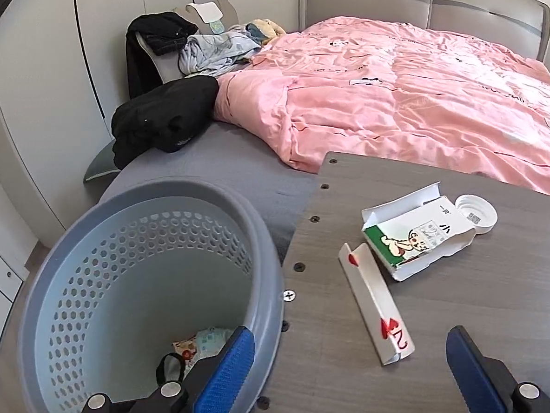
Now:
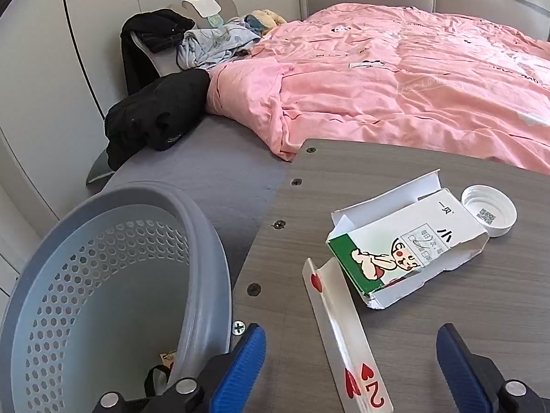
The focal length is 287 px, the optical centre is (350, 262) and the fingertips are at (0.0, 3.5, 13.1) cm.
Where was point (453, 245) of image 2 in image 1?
[451, 235]
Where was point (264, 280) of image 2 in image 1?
[307, 260]
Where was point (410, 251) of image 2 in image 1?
[421, 238]
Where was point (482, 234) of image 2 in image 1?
[472, 229]
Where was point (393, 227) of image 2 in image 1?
[408, 222]
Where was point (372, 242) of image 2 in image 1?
[395, 231]
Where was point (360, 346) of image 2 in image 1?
[387, 306]
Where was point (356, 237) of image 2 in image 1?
[383, 227]
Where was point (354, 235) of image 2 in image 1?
[381, 226]
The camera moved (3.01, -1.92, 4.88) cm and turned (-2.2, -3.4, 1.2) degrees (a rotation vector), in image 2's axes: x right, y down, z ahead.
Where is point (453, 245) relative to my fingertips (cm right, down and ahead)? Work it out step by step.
Match in image 1: (451, 235)
Lens distortion: small
Corrected for the turn = (451, 235) rotated by (2.2, 3.4, -1.2) degrees = (470, 221)
Disparity in y = 221 − 245 = -24 px
Pixels from centre = 221 − 262 = -41 px
Depth = (focal length × move down − pixels from centre × move ahead) ÷ disparity = (287 × (-1.92) − (-41) × 4.88) ÷ (-24) = (-551.04 − (-200.08)) ÷ (-24) = -350.96 ÷ (-24) = 14.6 cm
Right of the camera ≈ 5.5 cm
Down from the camera ≈ -0.9 cm
From the fingertips = (right, down, depth) − fingertips = (5.5, -0.9, 14.6) − (0.0, 3.5, 13.1) = (5.5, -4.4, 1.5) cm
Is that point where the fingertips would close? no
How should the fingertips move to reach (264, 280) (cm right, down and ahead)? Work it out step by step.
Match in image 1: (307, 260)
Lens distortion: small
Corrected for the turn = (307, 260) rotated by (2.2, 3.4, -1.2) degrees = (324, 250)
Disparity in x = 324 − 264 = 60 px
Pixels from centre = 324 − 350 = -26 px
Depth = (focal length × move right − pixels from centre × move ahead) ÷ disparity = (287 × 3.01 − (-26) × 4.88) ÷ 60 = (863.87 − (-126.88)) ÷ 60 = 990.75 ÷ 60 = 16.5 cm
Right of the camera ≈ -5.1 cm
Down from the camera ≈ 1.0 cm
From the fingertips = (right, down, depth) − fingertips = (-5.1, 1.0, 16.5) − (0.0, 3.5, 13.1) = (-5.1, -2.5, 3.4) cm
Is that point where the fingertips would close? no
